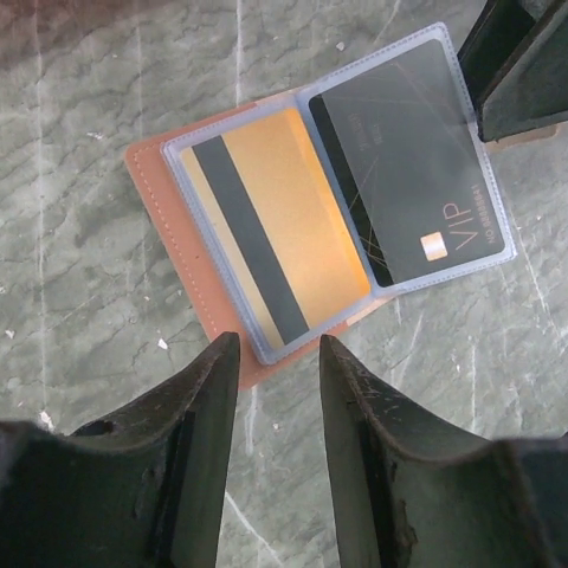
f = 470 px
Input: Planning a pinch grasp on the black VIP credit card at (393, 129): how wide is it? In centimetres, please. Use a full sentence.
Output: The true width of the black VIP credit card at (393, 129) is 5.2 centimetres.
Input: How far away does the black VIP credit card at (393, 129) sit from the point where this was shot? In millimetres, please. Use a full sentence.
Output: In this image, the depth of the black VIP credit card at (393, 129) is roughly 179 millimetres.
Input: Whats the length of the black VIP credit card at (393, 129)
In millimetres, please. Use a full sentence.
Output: Taking its longest dimension, the black VIP credit card at (393, 129) measures about 83 millimetres.
